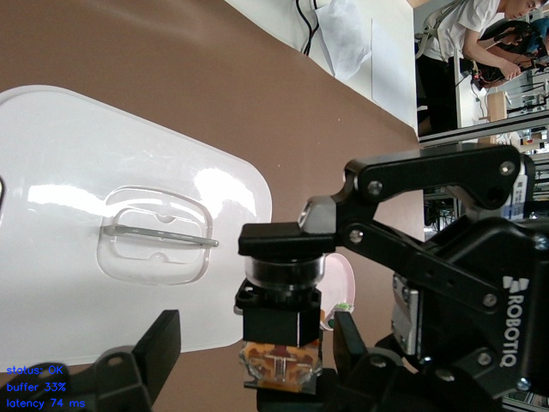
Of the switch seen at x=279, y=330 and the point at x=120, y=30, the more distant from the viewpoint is the point at x=120, y=30.
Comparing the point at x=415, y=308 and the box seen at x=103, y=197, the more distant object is the box seen at x=103, y=197.
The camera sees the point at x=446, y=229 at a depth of 5.3 in.
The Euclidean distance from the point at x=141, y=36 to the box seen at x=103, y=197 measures 12.7 in.
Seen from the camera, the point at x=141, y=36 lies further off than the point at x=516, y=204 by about 13.6 in.
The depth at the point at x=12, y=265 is 9.8 in.
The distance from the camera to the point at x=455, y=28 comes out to 74.1 in.
